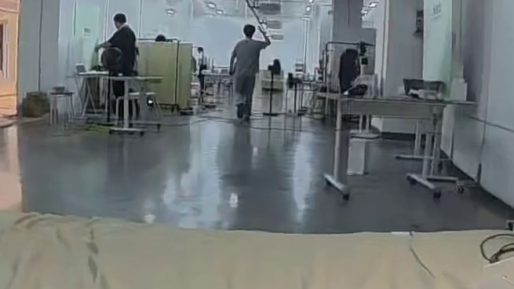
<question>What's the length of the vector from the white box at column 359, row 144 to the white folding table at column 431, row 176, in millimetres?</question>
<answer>690 millimeters</answer>
